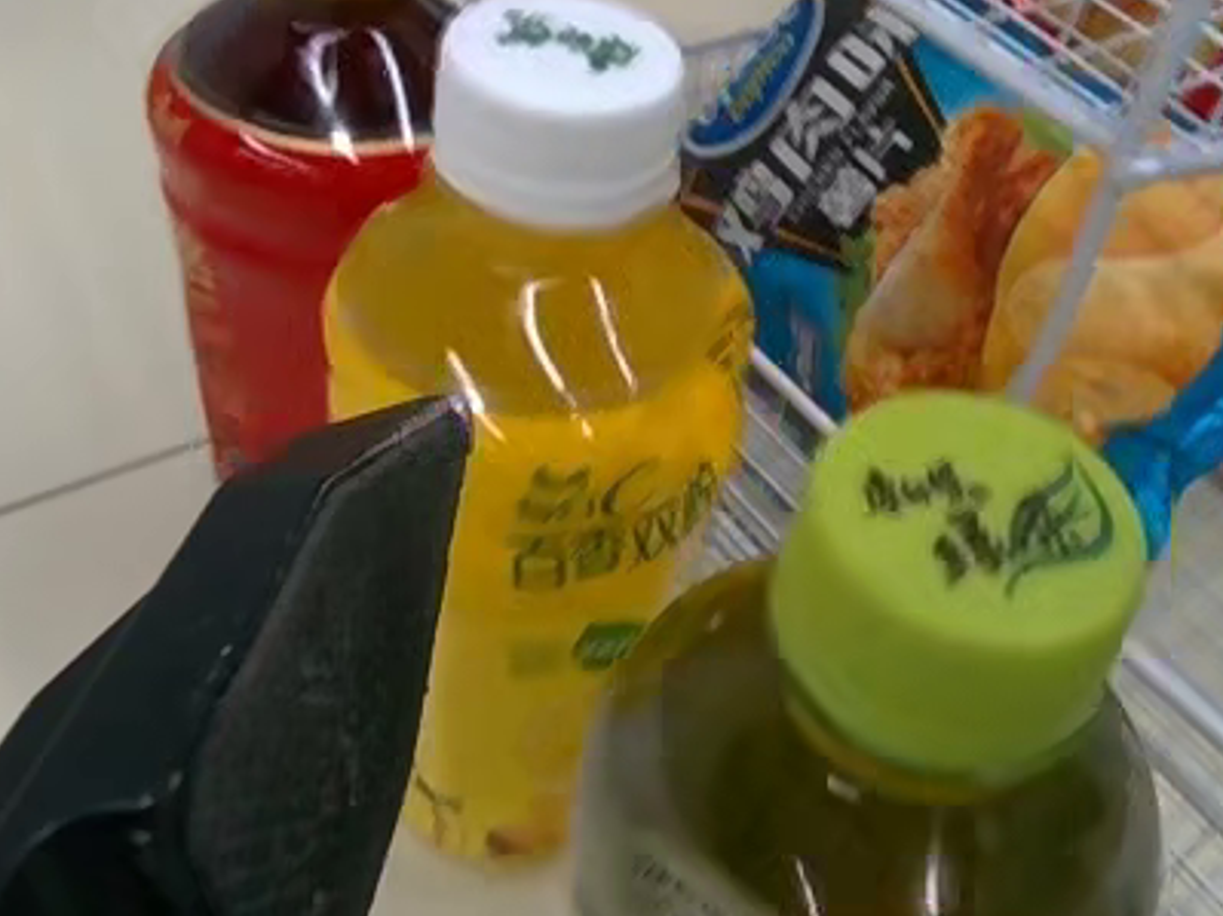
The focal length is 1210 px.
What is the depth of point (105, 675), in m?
0.062
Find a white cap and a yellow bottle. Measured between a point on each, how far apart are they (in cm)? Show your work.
White cap: pixel (556, 114), depth ≈ 13.6 cm
Yellow bottle: pixel (537, 286), depth ≈ 14.9 cm
Difference across the image ≈ 2.0 cm
Depth difference = 14.9 - 13.6 = 1.3 cm
Distance = √(difference across the image² + depth difference²) = √(2.0² + 1.3²) = 2.4 cm
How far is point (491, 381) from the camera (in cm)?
14.8
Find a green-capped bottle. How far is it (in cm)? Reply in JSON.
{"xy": [872, 819], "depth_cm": 10.1}
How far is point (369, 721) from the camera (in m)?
0.077
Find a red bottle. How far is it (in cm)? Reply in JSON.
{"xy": [292, 87], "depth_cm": 18.9}
